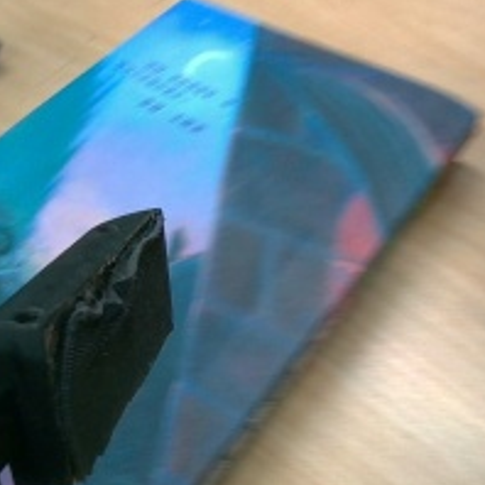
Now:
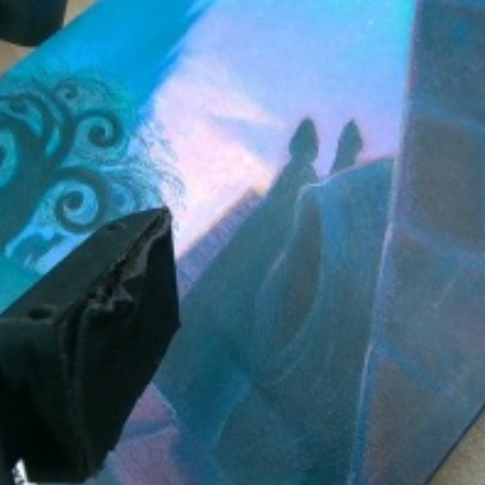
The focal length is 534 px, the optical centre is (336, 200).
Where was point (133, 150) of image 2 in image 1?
[21, 257]
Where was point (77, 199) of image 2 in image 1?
out of view
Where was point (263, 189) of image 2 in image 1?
hidden
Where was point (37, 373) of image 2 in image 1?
on the gripper
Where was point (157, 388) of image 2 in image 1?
hidden
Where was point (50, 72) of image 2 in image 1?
out of view
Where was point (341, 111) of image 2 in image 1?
[174, 222]
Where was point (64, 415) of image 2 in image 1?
on the gripper
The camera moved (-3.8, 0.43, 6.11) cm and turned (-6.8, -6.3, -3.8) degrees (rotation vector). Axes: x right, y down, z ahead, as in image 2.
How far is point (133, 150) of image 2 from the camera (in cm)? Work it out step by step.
Match in image 1: (21, 257)
Lens distortion: small
Corrected for the turn = (21, 257) rotated by (6.8, 6.3, 3.8) degrees = (96, 174)
Disparity in x = 96 − 133 = -37 px
Pixels from centre = 96 − 336 = -240 px
Depth = (focal length × move right − pixels from centre × move ahead) / disparity = (534 × (-3.8) − (-240) × 6.11) / (-37) = (-2029.2 − (-1466.4)) / (-37) = -562.8 / (-37) = 15.2 cm
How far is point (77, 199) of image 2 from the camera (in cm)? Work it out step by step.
Match in image 1: out of view, so can't triangulate
Depth by eye ≈ 13.7 cm
